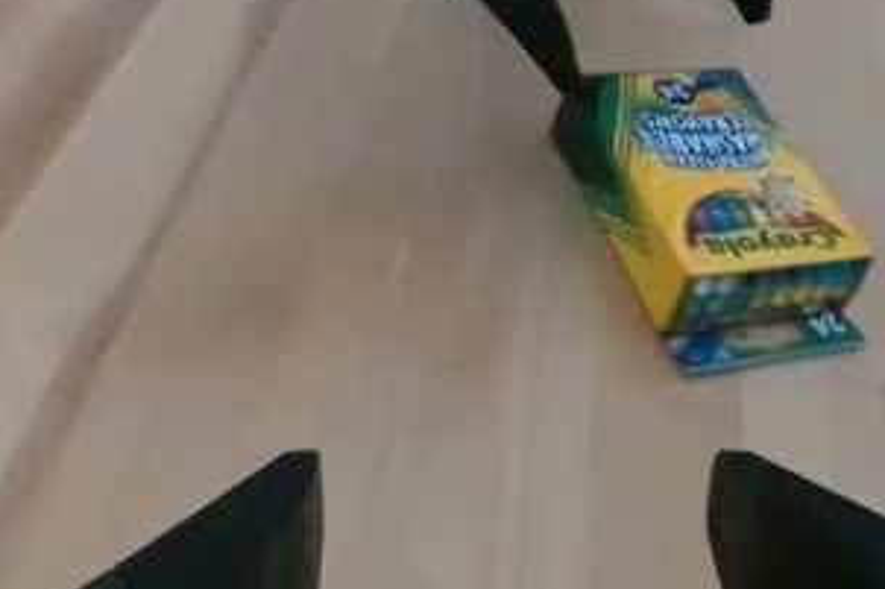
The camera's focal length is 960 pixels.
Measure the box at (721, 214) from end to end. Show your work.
Physical span: about 11.2 cm
Opposite edges: (645, 74), (798, 355)
Span in pixels = sqrt((798 - 645)^2 + (355 - 74)^2) = 320 px
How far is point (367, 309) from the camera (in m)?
0.29
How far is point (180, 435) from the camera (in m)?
0.25
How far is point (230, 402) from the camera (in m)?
0.26
